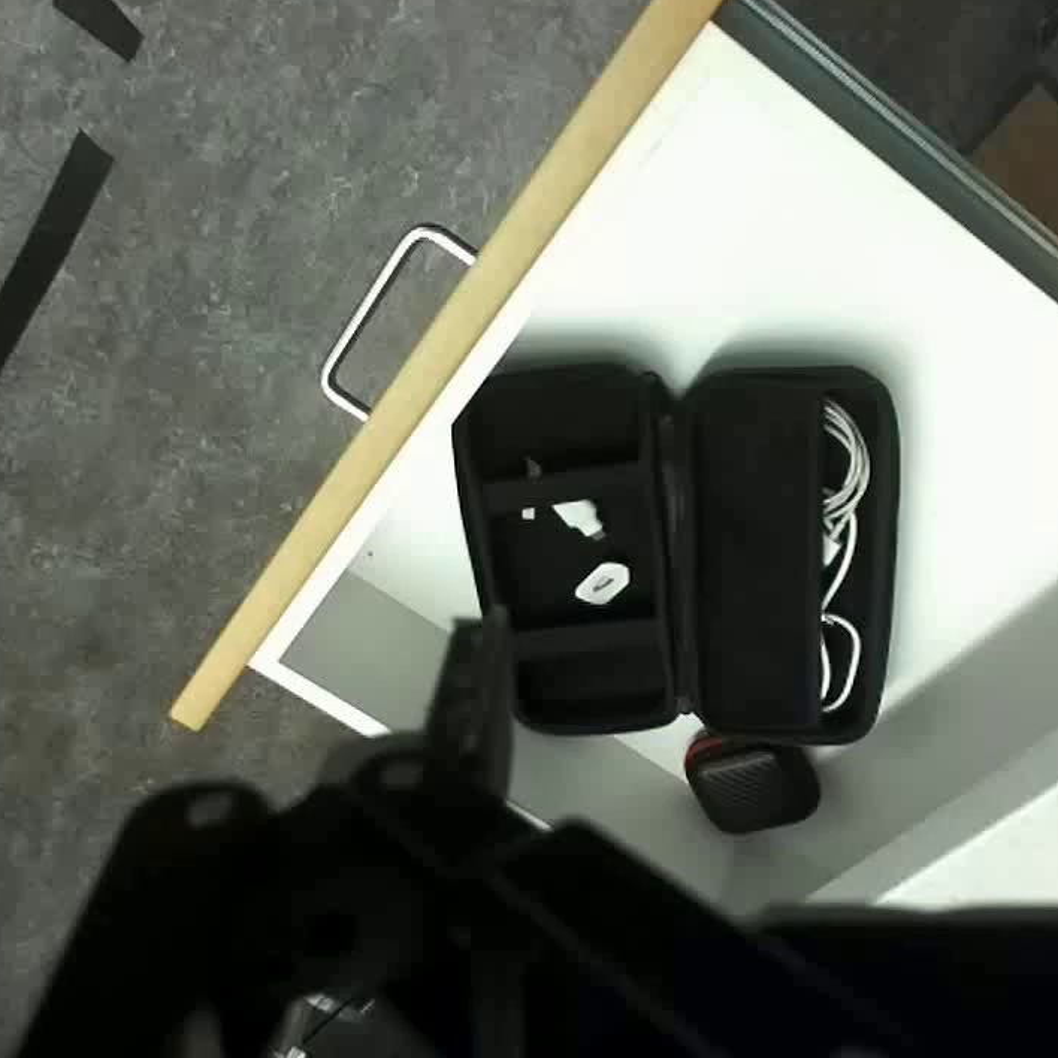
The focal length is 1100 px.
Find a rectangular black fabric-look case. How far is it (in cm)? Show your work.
Position in the image: (707, 469)
Opposite edges: (469, 550), (894, 556)
Size in the image = sqrt((894 - 469)^2 + (556 - 550)^2) = 425 px
True size: about 22.3 cm
Depth = focal length * true size / size in the image = 1100 * 22.3 / 425 = 57.7 cm
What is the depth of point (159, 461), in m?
1.497
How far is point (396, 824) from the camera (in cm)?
10.8
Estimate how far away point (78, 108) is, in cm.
125.4
